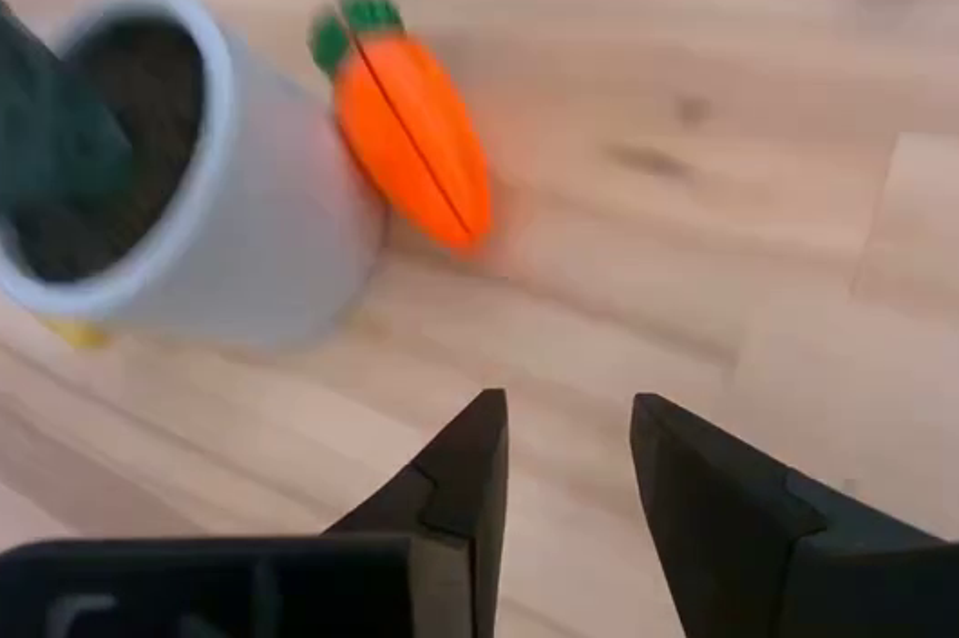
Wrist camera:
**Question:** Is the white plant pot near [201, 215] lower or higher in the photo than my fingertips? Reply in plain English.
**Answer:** The white plant pot near [201, 215] is higher in the photo.

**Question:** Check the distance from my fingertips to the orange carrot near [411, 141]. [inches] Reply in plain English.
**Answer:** 3.8 in, roughly.

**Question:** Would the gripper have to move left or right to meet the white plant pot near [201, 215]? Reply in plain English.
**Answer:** Left, that's it.

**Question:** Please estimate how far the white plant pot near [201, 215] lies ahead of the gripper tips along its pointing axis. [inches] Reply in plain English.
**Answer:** The white plant pot near [201, 215]: 1.7 in.

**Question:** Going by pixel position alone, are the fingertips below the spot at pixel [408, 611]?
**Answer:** No.

